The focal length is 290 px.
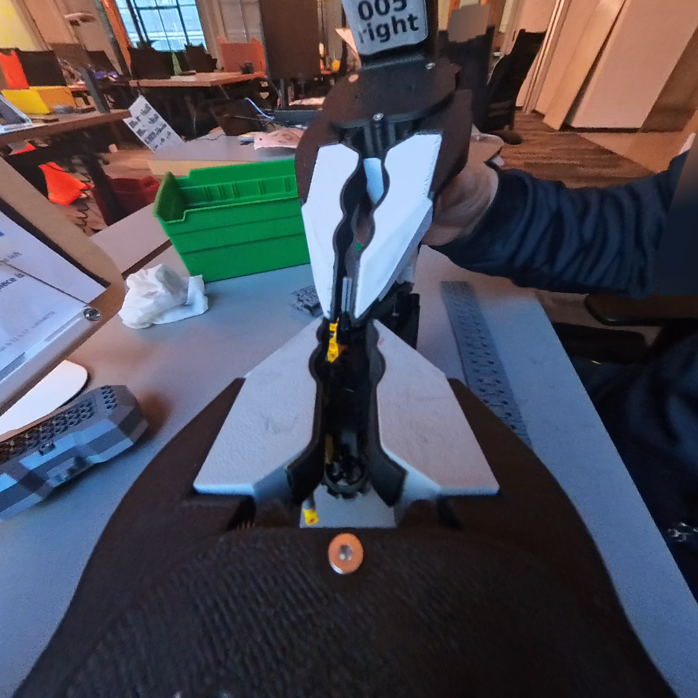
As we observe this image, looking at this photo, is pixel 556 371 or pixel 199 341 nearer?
pixel 556 371

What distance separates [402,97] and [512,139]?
1.653 m

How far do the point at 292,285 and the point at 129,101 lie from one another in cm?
550.5

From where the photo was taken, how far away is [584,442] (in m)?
0.236

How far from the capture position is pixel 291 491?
7.0 cm

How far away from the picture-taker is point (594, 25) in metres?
3.842

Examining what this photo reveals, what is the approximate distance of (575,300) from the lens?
151.6 centimetres

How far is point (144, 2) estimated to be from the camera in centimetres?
472.7

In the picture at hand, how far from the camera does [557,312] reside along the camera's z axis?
1.444m

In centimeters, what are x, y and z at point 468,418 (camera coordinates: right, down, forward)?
(3.3, 1.9, 8.1)

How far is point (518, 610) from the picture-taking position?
0.143 feet

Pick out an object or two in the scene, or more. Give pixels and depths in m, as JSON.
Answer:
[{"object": "grey perforated strip", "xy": [483, 358], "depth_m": 0.298}, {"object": "printed sheet", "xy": [45, 294], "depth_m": 0.236}, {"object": "toy model", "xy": [333, 344], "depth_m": 0.132}, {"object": "green bin", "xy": [234, 226], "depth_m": 0.378}, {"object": "crumpled tissue", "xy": [162, 294], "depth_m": 0.345}, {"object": "table", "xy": [226, 358], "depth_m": 0.312}]

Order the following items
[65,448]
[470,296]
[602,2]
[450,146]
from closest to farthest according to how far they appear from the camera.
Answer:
1. [450,146]
2. [65,448]
3. [470,296]
4. [602,2]

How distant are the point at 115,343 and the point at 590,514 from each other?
0.466 metres

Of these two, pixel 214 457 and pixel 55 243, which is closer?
pixel 214 457

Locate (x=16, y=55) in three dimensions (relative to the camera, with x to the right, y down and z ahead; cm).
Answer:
(-309.5, -273.5, 272.9)

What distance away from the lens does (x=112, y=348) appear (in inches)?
12.89

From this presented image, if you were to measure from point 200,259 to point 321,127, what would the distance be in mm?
292
